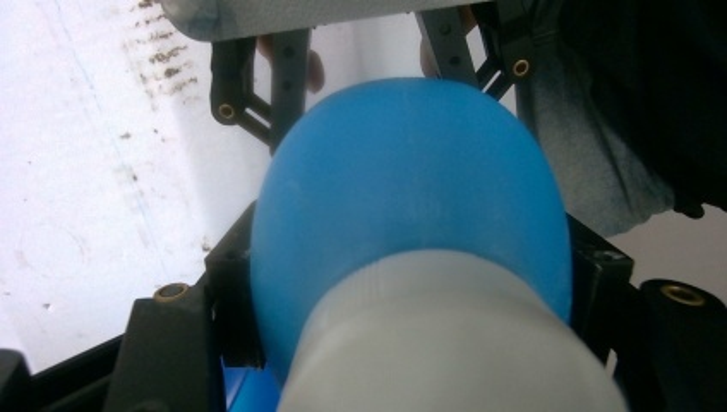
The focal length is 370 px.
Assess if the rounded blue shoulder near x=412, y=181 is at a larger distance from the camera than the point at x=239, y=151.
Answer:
Nope
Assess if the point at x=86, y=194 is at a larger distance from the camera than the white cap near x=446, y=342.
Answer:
Yep
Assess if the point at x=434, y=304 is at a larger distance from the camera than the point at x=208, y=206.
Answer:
Nope
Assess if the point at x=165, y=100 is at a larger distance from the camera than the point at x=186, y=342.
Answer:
Yep
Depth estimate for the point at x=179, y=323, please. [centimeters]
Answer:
7 cm or so.
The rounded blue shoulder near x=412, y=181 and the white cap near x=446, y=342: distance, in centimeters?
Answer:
Just about 4 cm.
